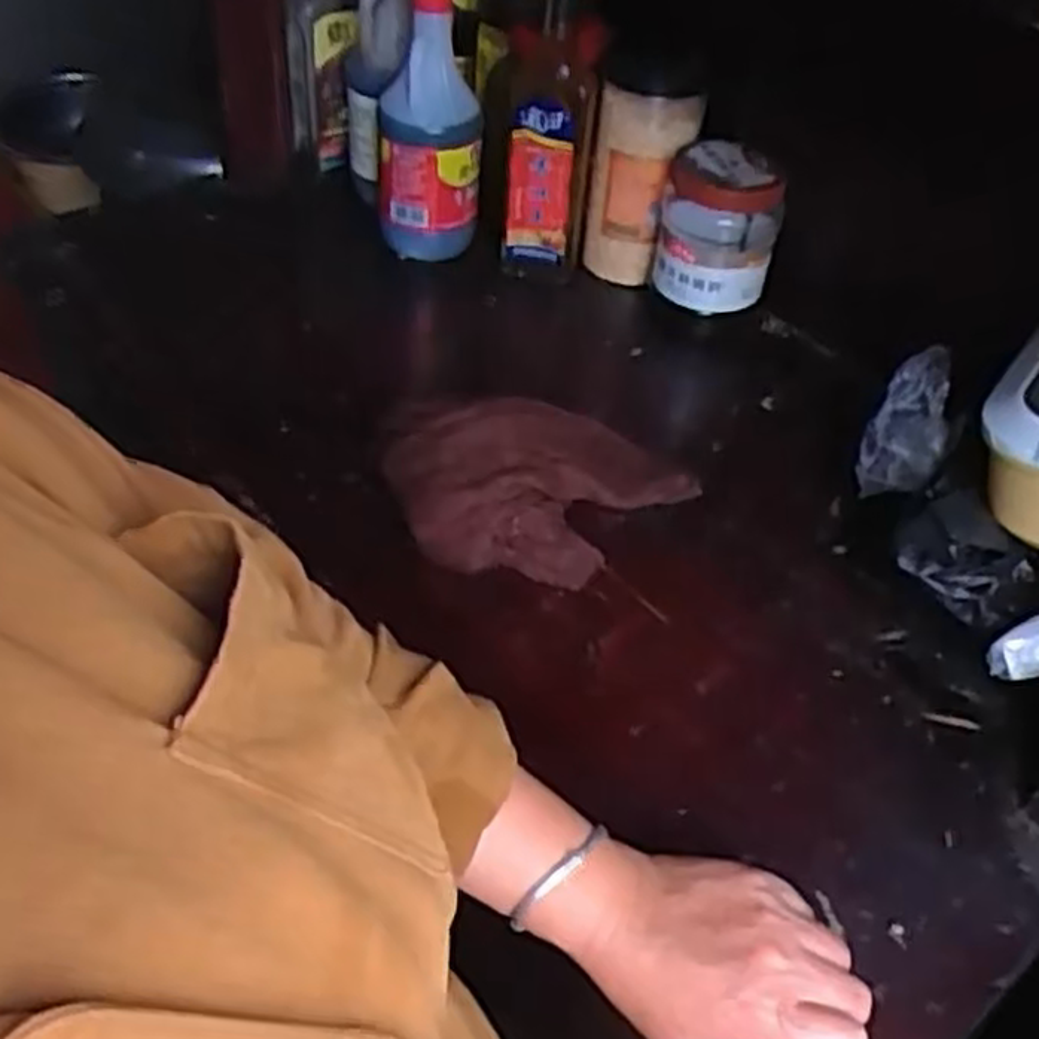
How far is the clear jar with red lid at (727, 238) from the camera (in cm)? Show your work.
Edges: (715, 139), (715, 315)
True span ≈ 14.5 cm
Apparent span = 315 − 139 = 176 px
Focal length ≈ 1040 px
Depth = focal length × true span / apparent span = 1040 × 14.5 / 176 = 85.7 cm
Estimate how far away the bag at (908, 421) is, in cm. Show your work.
Edges: (935, 344), (905, 492)
True span ≈ 9.7 cm
Apparent span = √((935 − 905)² + (492 − 344)²) = 151 px
Depth = focal length × true span / apparent span = 1040 × 9.7 / 151 = 66.8 cm
